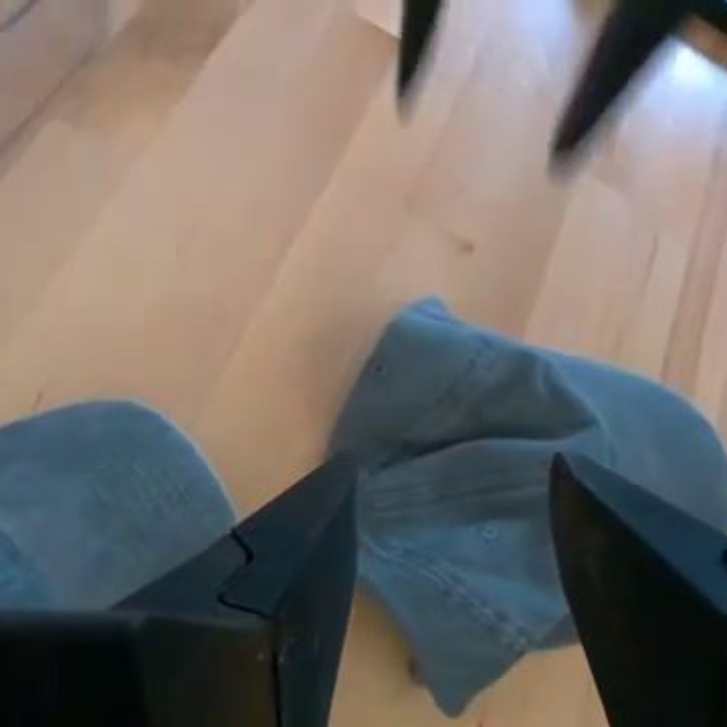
Question: What movement along the gripper's own three axes takes its tips to the hat seen at [49, 513]? I need it in cm. Roughly is fine. Number only. Use signs: + is left and down and forward.
Answer: [13, 8, 12]

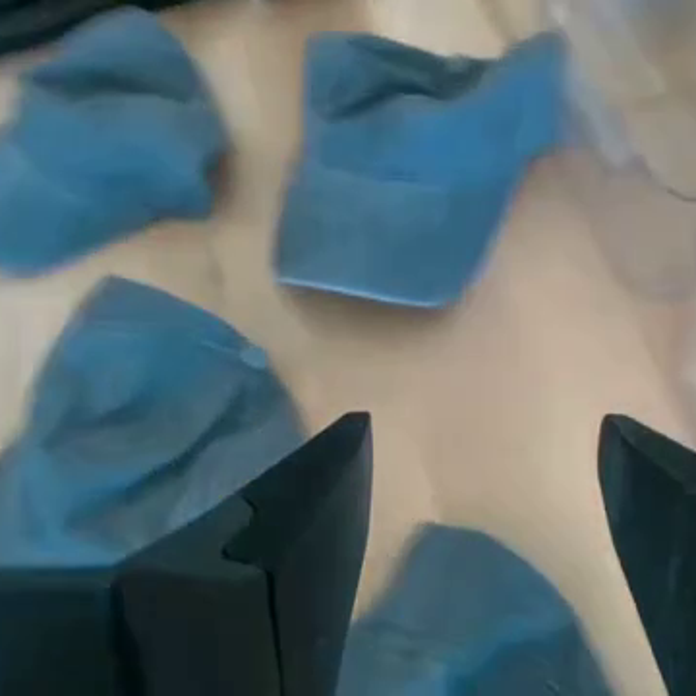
Question: What movement along the gripper's own three axes takes its tips to the grey hat seen at [93, 167]? I need it in cm. Roughly is fine. Number only. Count left and down and forward as positive.
Answer: [23, -2, 33]

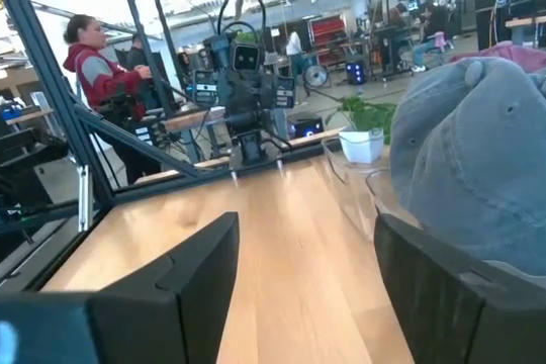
Question: What movement along the gripper's own three axes takes its tips to the hat seen at [496, 130]? I need it in cm. Roughly is fine. Number only. Positive means left and down and forward.
Answer: [-12, -2, 9]

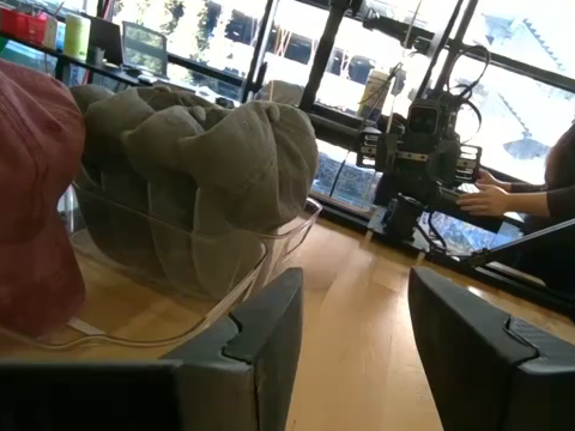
Question: What movement along the gripper's own three axes takes its tips to the hat seen at [10, 121]? I need it in cm. Roughly is fine. Number only. Count left and down and forward as positive.
Answer: [22, -3, 17]

